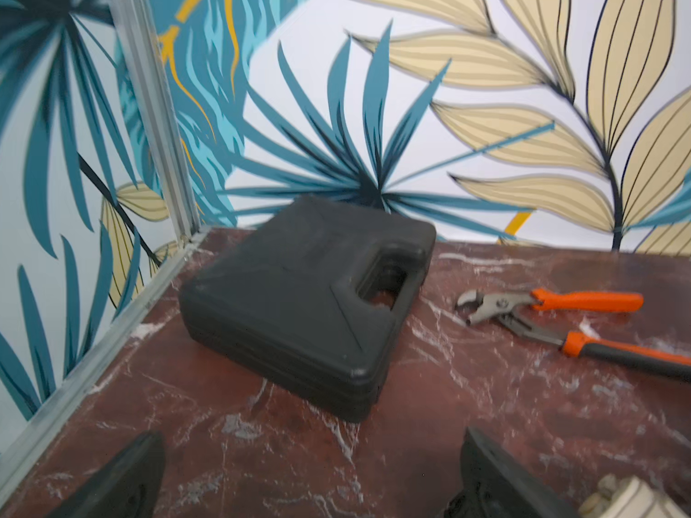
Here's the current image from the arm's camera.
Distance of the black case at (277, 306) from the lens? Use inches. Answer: ~9.9 inches
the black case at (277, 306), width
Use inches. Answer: ~7.1 inches
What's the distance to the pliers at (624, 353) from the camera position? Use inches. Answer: ~10.6 inches
